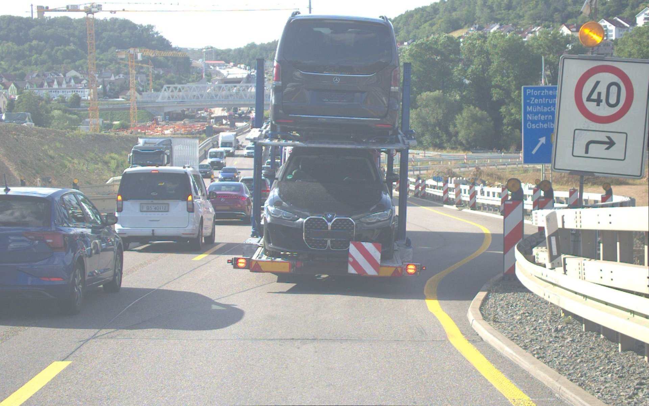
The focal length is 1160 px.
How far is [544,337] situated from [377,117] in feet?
18.2

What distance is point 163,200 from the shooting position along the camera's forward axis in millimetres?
24127

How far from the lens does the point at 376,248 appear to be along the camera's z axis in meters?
15.3

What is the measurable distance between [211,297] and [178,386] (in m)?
6.47

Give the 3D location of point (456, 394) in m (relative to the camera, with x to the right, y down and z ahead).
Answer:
(1.00, 1.45, 8.65)

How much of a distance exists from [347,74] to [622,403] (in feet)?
28.7

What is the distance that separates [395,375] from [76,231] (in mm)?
4692

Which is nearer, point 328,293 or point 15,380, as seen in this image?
point 15,380

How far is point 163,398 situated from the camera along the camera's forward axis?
823 centimetres

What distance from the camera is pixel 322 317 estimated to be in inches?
523

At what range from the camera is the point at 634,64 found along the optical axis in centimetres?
1567

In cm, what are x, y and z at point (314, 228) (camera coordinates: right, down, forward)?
(-10, 39, 1530)

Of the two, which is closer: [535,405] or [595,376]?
[535,405]

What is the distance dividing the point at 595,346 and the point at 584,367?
3.03ft

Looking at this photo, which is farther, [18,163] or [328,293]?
[18,163]

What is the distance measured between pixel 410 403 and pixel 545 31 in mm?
8757

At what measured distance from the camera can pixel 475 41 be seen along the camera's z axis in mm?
15925

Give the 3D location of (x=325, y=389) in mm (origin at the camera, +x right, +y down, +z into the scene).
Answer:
(26, 1434, 8773)

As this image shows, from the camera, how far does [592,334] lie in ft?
36.5

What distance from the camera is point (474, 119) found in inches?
638

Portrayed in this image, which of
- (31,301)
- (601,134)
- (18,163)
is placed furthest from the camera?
(18,163)

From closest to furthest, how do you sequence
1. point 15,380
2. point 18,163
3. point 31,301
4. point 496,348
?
point 15,380 → point 496,348 → point 31,301 → point 18,163

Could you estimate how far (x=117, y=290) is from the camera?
15.3 metres
